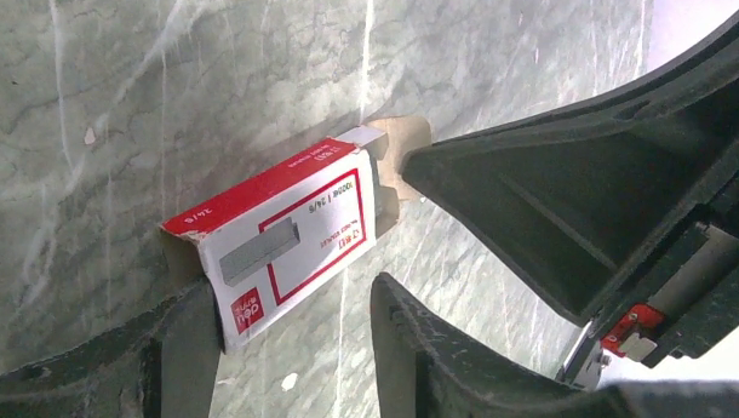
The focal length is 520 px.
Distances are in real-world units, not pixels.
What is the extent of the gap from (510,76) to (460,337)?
0.708 ft

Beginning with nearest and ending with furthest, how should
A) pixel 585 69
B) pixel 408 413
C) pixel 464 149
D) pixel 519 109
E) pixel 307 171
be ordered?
1. pixel 408 413
2. pixel 307 171
3. pixel 464 149
4. pixel 519 109
5. pixel 585 69

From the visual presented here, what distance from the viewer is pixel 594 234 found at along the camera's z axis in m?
0.162

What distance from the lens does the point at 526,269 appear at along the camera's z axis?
17.6 centimetres

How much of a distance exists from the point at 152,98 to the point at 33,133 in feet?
0.096

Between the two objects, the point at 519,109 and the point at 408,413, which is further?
the point at 519,109

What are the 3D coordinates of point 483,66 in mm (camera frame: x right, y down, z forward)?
(54, -68, 258)

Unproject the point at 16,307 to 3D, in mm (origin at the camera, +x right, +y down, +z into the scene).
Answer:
(-77, 21, 106)

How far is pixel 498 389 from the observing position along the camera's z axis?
0.232 ft

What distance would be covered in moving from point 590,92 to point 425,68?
0.729 feet

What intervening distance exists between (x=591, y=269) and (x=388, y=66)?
0.326 feet

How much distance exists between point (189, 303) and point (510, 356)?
295 millimetres

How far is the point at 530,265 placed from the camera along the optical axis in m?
0.177

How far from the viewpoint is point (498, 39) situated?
10.45 inches

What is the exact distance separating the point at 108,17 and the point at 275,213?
2.48 inches

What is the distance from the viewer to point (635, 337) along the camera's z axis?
0.501 ft

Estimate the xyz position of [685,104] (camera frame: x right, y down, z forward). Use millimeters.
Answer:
(76, -25, 135)

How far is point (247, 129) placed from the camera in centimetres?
15.0

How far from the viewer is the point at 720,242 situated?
0.447 ft

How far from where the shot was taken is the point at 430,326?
0.335 ft

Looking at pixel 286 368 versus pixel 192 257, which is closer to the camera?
pixel 192 257

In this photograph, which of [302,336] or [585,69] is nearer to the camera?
[302,336]

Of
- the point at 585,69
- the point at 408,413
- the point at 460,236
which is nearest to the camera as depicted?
the point at 408,413
